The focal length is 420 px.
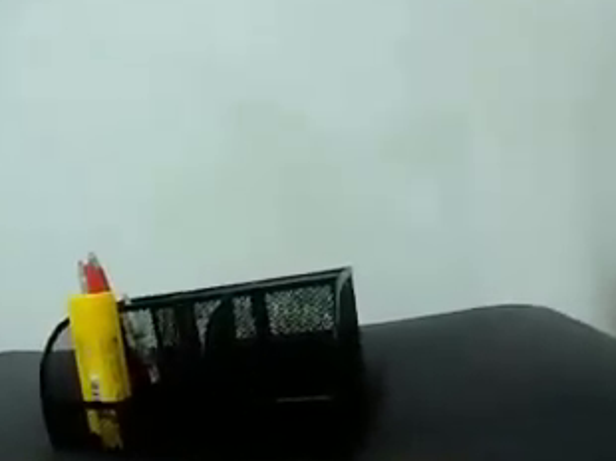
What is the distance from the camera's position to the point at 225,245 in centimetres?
65.9

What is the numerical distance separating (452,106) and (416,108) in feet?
0.18

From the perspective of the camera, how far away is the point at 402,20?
60.6 cm

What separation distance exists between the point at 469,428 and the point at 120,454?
0.23 m

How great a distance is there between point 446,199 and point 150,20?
604 millimetres

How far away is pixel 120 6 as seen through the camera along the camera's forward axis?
2.312 ft

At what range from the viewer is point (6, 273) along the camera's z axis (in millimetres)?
753

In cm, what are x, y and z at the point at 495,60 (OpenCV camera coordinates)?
(30.2, -26.6, 57.4)

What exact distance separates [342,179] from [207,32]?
0.35 m

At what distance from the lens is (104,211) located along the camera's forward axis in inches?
27.62

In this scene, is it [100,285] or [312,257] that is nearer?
[100,285]

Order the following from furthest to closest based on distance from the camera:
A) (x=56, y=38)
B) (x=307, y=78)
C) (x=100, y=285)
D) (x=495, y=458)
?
(x=56, y=38)
(x=307, y=78)
(x=100, y=285)
(x=495, y=458)

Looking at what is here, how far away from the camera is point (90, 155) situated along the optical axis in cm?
70.9

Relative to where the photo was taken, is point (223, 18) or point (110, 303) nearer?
point (110, 303)

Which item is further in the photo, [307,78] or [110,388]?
[307,78]

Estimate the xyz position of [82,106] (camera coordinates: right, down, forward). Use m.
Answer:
(-0.423, -0.259, 0.716)

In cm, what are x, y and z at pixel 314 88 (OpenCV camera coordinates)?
(1.8, -22.1, 63.5)

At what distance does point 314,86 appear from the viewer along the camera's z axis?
63.5 centimetres

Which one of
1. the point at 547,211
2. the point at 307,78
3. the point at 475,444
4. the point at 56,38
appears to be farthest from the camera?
the point at 56,38

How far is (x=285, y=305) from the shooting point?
300 mm

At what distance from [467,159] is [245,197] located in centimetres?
34.6

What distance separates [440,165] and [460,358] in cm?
31.7

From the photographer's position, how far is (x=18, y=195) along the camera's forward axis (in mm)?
747
